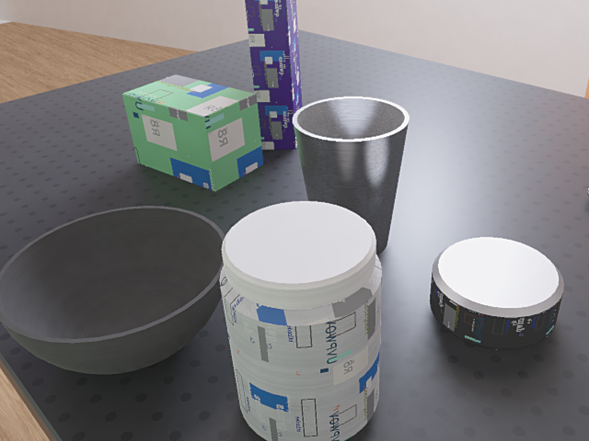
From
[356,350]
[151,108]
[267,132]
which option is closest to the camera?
[356,350]

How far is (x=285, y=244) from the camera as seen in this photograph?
0.28 meters

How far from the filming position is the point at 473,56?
2.59 metres

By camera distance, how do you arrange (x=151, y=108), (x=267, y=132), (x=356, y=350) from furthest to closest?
(x=267, y=132) > (x=151, y=108) > (x=356, y=350)

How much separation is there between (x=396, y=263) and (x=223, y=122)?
214 millimetres

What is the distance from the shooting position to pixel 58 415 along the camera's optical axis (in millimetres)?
344

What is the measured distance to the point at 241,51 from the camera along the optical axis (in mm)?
970

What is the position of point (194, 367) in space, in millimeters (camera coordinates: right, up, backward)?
(-63, -93, -368)

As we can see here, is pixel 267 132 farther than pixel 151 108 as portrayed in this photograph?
Yes

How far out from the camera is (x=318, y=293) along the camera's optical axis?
25.4 cm

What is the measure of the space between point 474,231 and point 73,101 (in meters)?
0.58

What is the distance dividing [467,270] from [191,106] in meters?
0.30

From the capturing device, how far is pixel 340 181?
407mm

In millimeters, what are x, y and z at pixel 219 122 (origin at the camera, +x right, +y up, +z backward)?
(-69, 90, -538)

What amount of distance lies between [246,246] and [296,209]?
0.131 feet

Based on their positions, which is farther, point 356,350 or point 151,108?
point 151,108

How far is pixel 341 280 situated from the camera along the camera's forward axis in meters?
0.26

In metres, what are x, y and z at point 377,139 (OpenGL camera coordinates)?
(0.056, 0.055, -0.386)

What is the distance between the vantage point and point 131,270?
1.419 ft

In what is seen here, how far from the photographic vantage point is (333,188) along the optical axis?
41.3 cm

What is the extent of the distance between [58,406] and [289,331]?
174 mm

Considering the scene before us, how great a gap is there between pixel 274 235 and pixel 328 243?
2.8 centimetres
